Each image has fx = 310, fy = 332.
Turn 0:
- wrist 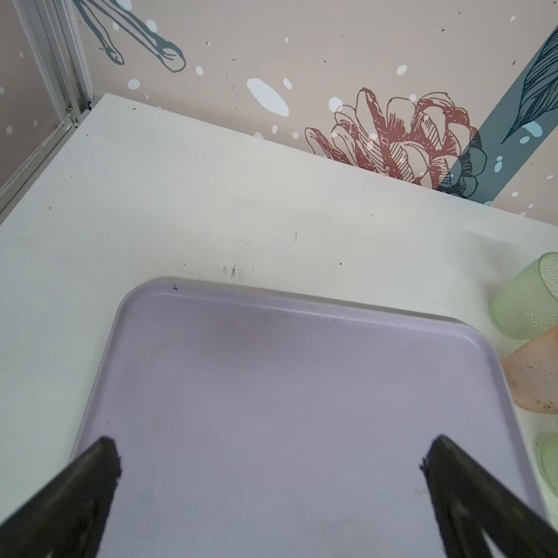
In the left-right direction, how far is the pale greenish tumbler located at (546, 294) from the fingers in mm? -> 264 millimeters to the right
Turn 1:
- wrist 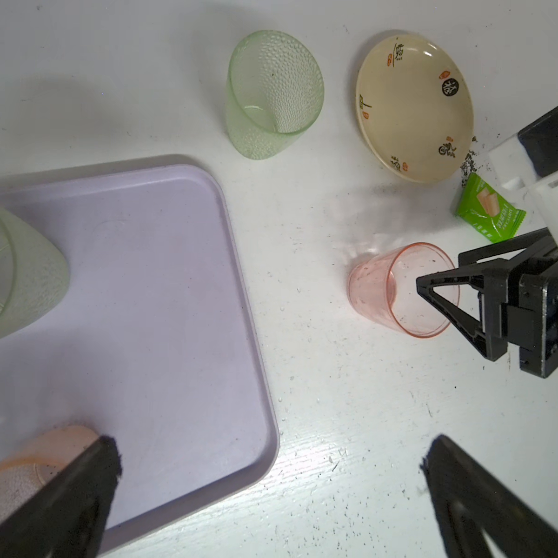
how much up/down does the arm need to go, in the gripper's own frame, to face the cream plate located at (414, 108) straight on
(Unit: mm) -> 83 millimeters up
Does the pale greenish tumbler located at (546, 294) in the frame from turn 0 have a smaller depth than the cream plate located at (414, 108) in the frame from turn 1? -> yes
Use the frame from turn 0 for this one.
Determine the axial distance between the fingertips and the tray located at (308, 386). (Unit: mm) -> 151 millimeters
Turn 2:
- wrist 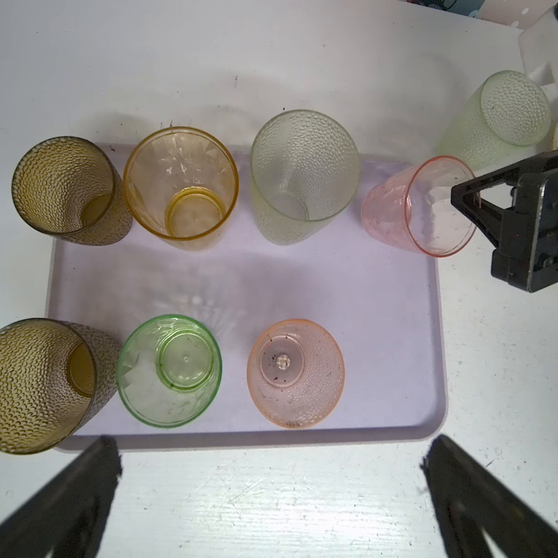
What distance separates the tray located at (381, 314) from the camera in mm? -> 327 millimeters
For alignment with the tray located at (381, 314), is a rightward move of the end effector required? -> yes
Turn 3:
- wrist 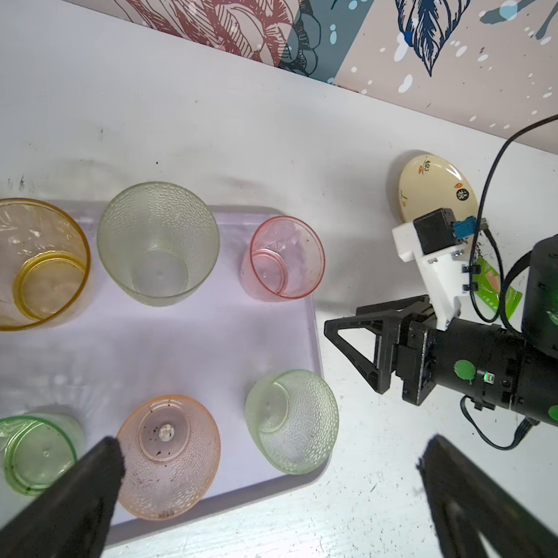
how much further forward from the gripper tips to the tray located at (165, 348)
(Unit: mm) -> 182 millimeters
